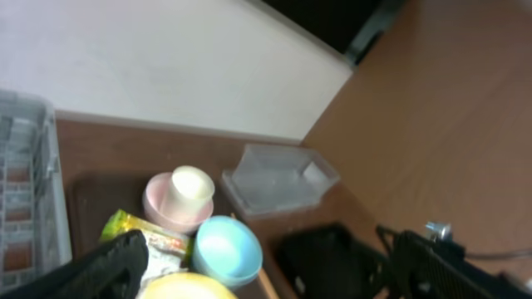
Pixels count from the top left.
- Measure the sideways offset of the pink saucer near [187, 221] from the jaws. Use a full sentence.
- The left/right gap between the gripper fingers and the pink saucer near [187, 221] measures 133 mm left.
- What is the forward (approach-axis) distance from the jaw tips to the pink saucer near [187, 221]? Use a full sentence.
- Moving straight along its axis, the tool tip reaches the level of the pink saucer near [187, 221] after 276 mm.
